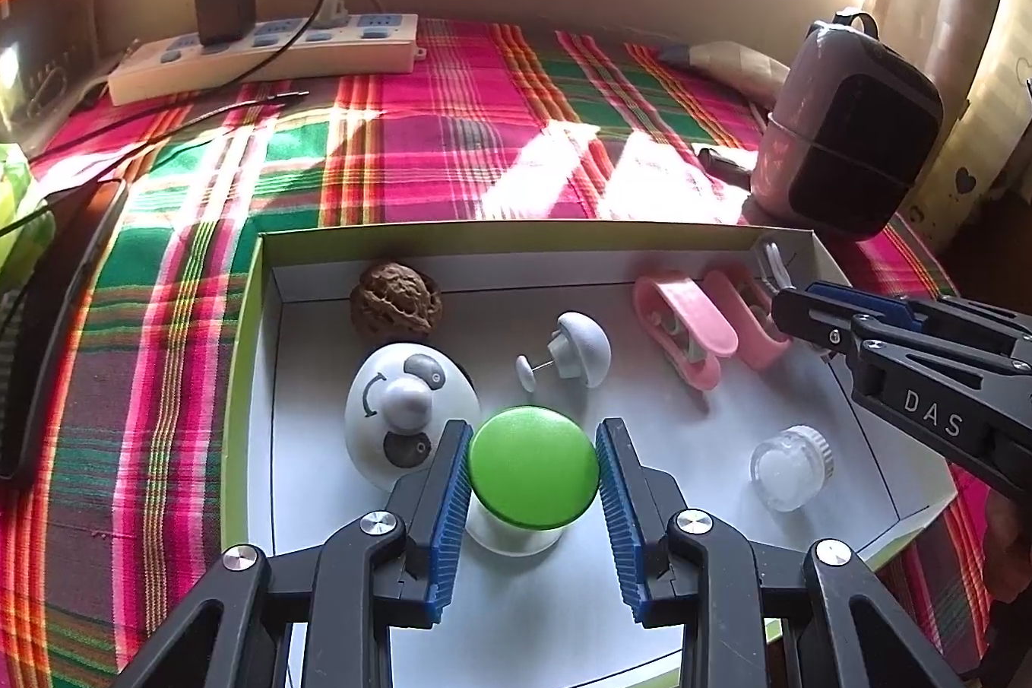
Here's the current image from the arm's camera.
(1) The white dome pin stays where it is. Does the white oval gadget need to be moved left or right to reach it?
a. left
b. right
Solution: b
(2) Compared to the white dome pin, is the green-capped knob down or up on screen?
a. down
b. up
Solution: a
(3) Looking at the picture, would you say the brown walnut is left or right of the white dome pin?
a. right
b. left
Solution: b
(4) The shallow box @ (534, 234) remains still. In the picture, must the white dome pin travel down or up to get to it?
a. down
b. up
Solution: b
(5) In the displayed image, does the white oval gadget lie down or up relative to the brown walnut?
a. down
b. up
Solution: a
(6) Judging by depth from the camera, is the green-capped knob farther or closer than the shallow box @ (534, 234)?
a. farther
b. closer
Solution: b
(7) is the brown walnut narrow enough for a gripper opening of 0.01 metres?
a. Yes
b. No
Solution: b
